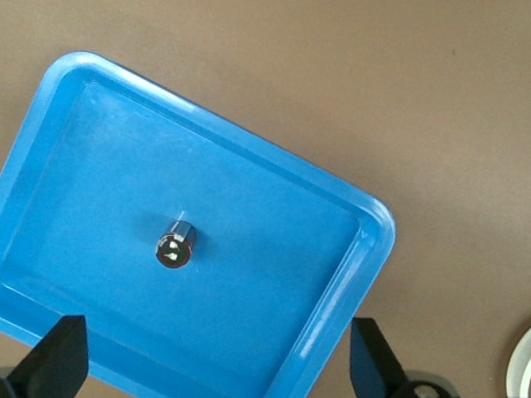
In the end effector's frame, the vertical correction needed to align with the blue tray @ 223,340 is 125mm down.
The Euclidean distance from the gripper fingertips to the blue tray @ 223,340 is 290mm.
